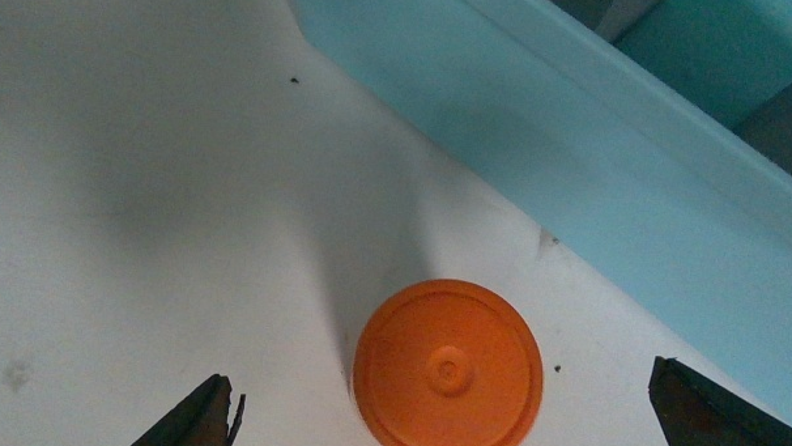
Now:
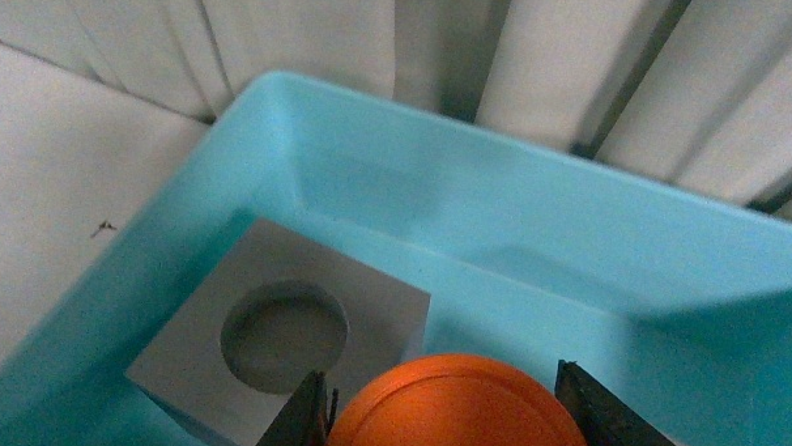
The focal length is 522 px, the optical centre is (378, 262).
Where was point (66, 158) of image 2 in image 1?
out of view
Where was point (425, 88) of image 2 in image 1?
out of view
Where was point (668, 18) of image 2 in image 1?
out of view
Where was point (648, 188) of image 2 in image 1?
out of view
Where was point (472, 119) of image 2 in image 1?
out of view
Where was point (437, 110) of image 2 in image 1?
out of view
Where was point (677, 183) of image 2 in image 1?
out of view
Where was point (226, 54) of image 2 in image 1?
out of view
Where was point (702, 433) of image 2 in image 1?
out of view
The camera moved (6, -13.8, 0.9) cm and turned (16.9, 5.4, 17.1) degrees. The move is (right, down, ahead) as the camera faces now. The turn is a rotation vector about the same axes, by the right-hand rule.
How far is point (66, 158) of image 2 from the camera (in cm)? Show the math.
In image 1: out of view, so can't triangulate
Depth ~ 37.7 cm
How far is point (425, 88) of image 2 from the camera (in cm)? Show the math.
In image 1: out of view, so can't triangulate
Depth ~ 28.0 cm
